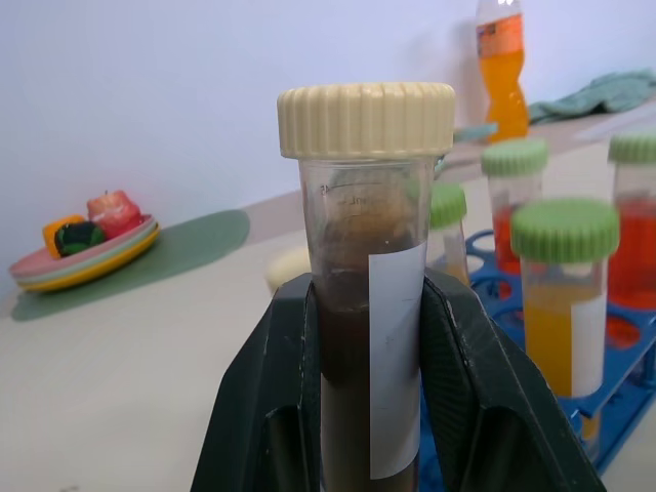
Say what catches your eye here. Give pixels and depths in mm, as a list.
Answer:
- brown tube (364, 306): 77 mm

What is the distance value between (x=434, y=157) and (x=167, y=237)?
0.62 m

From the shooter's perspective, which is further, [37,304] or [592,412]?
[37,304]

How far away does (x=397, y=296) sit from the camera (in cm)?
7.7

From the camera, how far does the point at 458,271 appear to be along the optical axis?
0.20 metres

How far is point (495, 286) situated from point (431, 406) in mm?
184

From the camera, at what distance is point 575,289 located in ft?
0.45

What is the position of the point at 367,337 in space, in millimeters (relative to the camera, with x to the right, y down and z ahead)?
(8, 17, 79)

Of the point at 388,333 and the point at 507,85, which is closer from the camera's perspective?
the point at 388,333

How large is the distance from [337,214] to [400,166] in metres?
0.01

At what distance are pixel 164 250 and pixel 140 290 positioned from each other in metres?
0.12

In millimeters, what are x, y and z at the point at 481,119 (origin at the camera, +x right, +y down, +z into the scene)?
(260, -217, 684)

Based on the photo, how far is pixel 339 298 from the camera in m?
0.08

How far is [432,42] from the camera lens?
0.63 meters

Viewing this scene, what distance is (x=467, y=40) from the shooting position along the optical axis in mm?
633

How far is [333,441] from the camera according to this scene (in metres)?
0.09

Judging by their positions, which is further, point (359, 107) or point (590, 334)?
point (590, 334)

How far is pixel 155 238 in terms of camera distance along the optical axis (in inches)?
25.24
